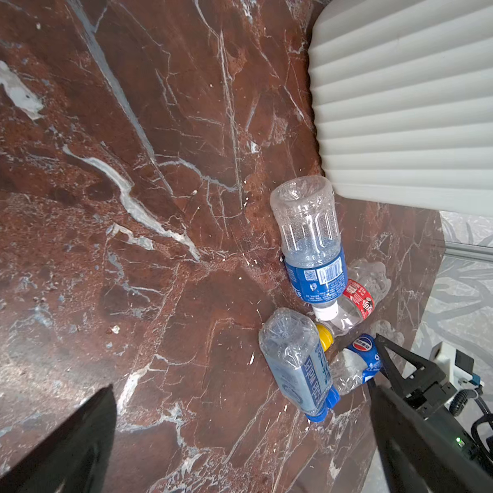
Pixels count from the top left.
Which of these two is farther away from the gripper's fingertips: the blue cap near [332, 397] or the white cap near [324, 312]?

blue cap

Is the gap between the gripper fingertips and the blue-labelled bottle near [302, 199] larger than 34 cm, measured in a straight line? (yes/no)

no

